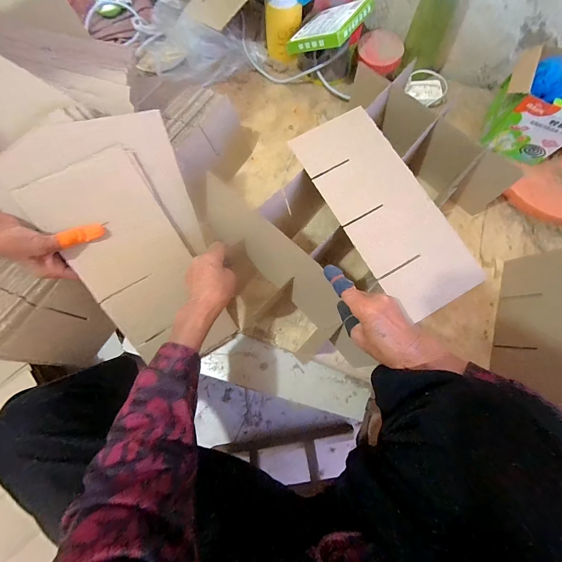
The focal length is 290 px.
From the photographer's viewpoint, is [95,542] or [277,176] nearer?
[95,542]

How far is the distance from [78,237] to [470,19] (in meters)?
0.89

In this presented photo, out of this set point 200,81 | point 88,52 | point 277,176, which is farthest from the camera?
point 200,81

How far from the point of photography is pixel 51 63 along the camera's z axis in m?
0.41

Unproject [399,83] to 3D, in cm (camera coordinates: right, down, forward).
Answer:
(22.5, -37.5, 53.3)

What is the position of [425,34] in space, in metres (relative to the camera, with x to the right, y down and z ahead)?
(0.322, -0.549, 0.621)

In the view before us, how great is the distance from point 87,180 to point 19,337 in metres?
0.27

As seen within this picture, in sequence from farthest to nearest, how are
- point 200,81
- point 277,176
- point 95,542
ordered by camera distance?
point 200,81 > point 277,176 > point 95,542

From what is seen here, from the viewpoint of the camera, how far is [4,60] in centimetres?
37.2

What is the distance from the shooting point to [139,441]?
30.4cm

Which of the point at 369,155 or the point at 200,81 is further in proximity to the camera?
the point at 200,81

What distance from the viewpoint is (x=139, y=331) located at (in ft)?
1.67

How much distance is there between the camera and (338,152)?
491 mm

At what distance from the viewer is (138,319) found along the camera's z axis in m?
0.50

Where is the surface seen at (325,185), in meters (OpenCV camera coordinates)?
(0.074, -0.160, 0.476)

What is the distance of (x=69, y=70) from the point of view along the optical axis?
1.375 ft

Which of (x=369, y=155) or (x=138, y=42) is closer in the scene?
(x=369, y=155)

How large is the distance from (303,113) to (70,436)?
773 millimetres

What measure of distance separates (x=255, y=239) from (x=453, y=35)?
0.67 metres

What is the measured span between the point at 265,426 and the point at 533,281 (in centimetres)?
66.8

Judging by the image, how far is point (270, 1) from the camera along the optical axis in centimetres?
62.1

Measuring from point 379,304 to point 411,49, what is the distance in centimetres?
68.5

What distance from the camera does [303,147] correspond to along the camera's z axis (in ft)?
1.61
